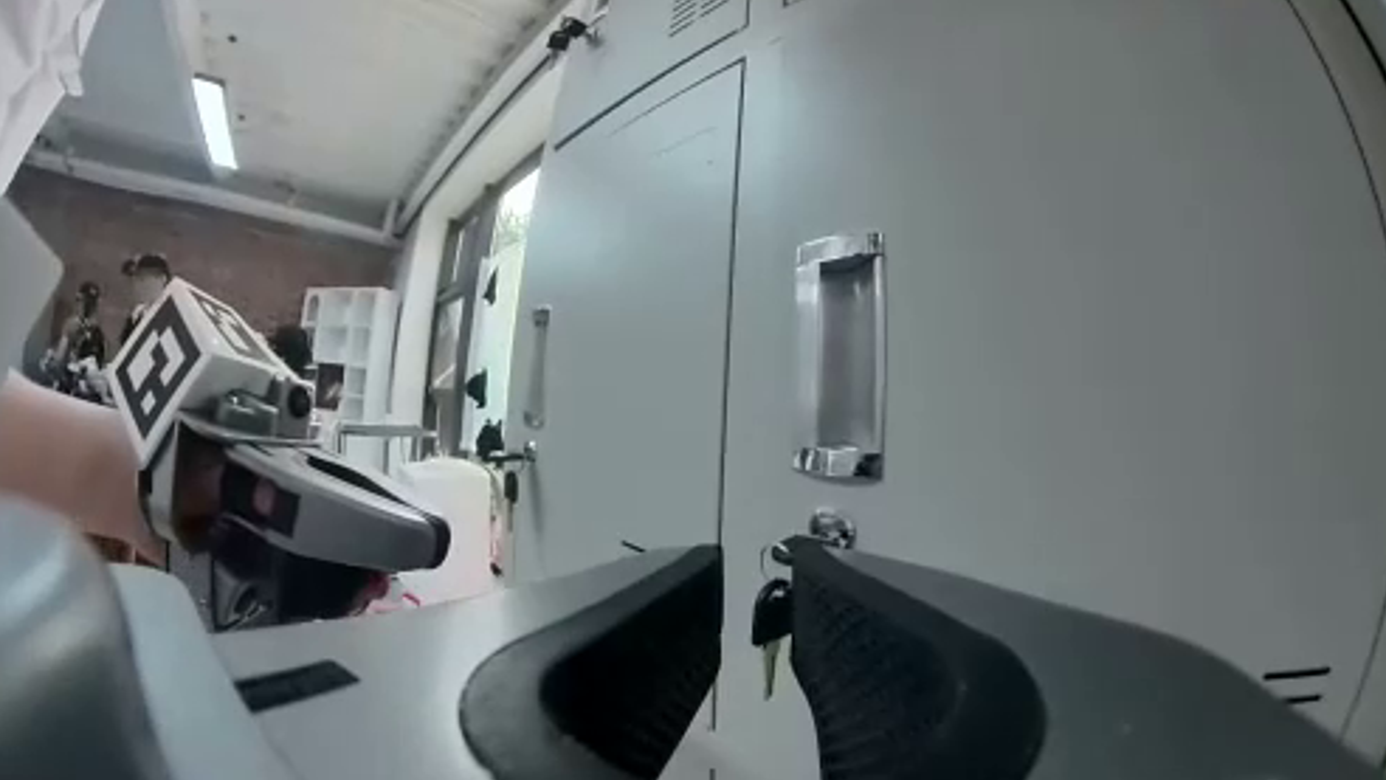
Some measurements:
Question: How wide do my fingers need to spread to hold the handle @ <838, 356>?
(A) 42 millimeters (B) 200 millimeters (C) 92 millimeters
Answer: A

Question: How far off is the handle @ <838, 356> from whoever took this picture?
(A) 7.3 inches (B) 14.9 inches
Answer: A

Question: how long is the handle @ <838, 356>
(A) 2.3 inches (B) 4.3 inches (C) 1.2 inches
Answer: B

